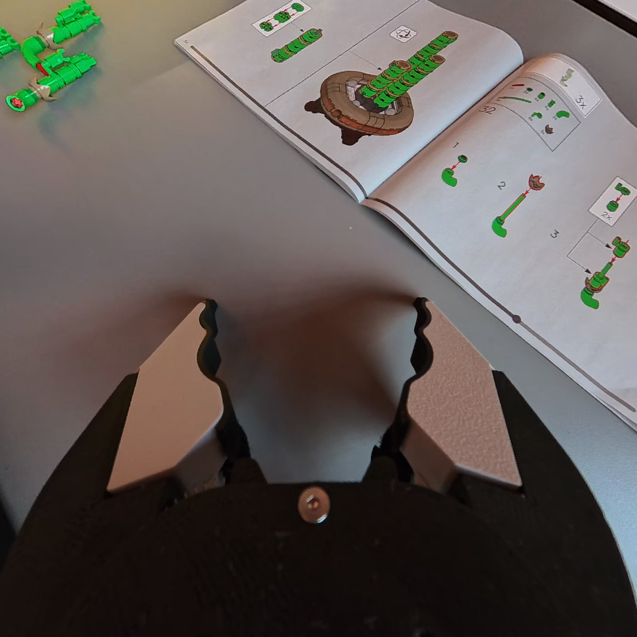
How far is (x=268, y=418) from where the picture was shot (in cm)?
13.4

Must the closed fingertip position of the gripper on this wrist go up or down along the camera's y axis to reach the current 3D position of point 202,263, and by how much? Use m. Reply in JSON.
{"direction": "up", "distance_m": 0.019}

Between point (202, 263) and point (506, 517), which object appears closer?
point (506, 517)

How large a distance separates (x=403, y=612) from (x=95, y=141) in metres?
0.27

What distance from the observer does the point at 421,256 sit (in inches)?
6.23

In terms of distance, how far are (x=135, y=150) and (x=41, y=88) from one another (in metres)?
0.08

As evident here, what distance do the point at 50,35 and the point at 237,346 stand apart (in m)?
0.27

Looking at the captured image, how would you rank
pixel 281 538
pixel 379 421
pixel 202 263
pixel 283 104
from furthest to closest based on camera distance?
pixel 283 104, pixel 202 263, pixel 379 421, pixel 281 538

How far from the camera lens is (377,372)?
0.461 ft

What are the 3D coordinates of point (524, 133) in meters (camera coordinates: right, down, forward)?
(0.132, -0.119, 0.171)

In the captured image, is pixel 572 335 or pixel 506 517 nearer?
pixel 506 517

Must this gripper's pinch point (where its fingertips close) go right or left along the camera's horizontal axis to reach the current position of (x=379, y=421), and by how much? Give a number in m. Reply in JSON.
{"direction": "right", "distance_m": 0.032}

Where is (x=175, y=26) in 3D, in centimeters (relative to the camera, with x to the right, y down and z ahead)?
(-11.1, -22.8, 20.8)

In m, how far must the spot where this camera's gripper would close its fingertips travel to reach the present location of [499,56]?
0.22

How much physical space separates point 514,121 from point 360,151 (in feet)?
0.33

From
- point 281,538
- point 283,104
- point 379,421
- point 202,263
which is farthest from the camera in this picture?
point 283,104

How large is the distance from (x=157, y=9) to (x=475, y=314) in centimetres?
33.2

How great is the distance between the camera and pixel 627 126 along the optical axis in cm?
18.1

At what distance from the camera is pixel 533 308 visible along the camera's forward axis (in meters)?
0.15

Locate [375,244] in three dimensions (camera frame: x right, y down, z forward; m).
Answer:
(0.034, -0.045, 0.160)

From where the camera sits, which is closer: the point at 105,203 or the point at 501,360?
the point at 501,360

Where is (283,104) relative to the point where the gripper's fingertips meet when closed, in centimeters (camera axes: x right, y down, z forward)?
(-2.3, -13.6, 3.3)

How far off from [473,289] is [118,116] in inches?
10.22

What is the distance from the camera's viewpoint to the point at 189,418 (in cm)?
7.1

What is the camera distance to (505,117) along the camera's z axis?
0.565 feet

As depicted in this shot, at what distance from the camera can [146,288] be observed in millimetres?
152

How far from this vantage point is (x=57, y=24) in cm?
19.2
